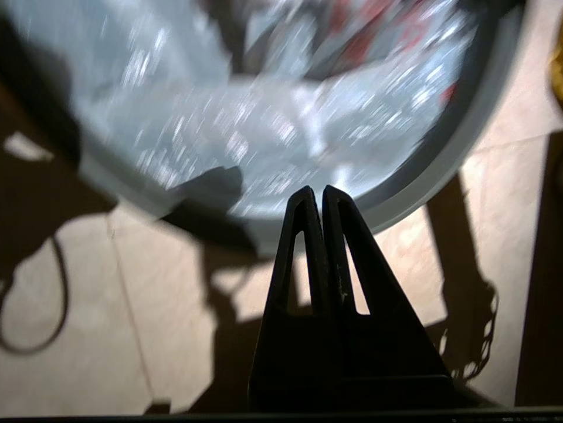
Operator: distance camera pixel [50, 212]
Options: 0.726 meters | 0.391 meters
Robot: 0.391 meters
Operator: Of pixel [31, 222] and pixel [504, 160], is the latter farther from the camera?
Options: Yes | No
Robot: Yes
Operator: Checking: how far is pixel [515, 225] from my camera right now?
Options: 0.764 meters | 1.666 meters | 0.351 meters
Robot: 0.764 meters
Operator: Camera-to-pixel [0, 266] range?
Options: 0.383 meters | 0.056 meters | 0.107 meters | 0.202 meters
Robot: 0.383 meters
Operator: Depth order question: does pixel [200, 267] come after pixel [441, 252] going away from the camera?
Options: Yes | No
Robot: No
